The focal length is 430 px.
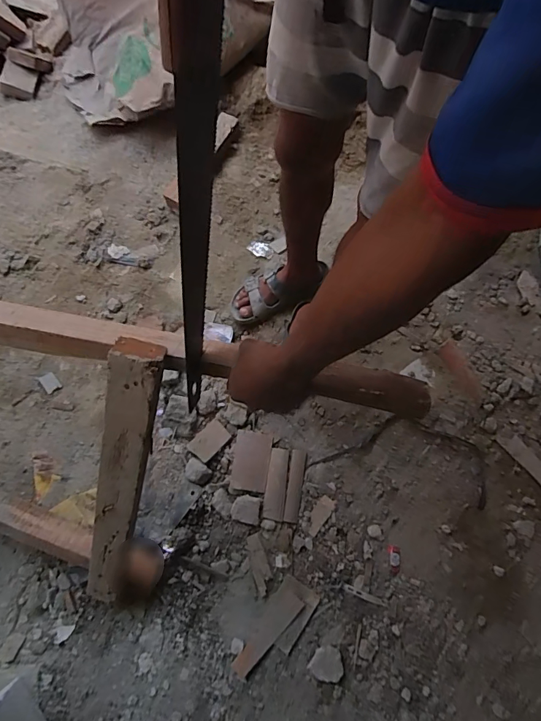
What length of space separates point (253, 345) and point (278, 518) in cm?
55.8

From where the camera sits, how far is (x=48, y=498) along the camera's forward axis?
878 mm

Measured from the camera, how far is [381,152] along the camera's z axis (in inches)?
21.95

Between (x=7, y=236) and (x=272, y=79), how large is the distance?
0.89 meters

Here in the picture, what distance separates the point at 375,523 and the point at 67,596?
0.64m

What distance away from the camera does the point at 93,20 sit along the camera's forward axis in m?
1.34

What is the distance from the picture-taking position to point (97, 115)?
1269 millimetres

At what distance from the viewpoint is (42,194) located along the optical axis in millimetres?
1180

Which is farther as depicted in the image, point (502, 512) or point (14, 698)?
point (502, 512)

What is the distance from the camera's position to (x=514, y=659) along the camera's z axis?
2.753 ft

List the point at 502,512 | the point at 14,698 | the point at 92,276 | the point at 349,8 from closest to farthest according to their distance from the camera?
the point at 349,8 → the point at 14,698 → the point at 502,512 → the point at 92,276

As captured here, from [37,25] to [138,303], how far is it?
1.13 meters

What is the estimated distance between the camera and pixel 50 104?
1344 mm

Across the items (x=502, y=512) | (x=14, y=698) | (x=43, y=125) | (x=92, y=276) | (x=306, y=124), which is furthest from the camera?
(x=43, y=125)

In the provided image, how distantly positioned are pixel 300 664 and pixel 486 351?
2.632 feet

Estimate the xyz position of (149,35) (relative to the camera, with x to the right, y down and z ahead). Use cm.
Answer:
(-33.8, -91.2, 119.3)

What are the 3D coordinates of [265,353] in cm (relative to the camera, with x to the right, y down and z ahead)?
(-0.5, -0.7, 44.5)

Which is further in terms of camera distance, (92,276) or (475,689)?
(92,276)

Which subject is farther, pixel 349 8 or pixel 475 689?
pixel 475 689

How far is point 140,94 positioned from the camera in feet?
3.89

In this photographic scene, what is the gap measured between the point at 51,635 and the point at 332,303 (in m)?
0.88

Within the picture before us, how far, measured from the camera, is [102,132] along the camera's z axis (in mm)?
1248

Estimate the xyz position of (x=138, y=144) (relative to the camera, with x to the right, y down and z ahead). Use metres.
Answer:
(-0.388, -0.637, 1.255)
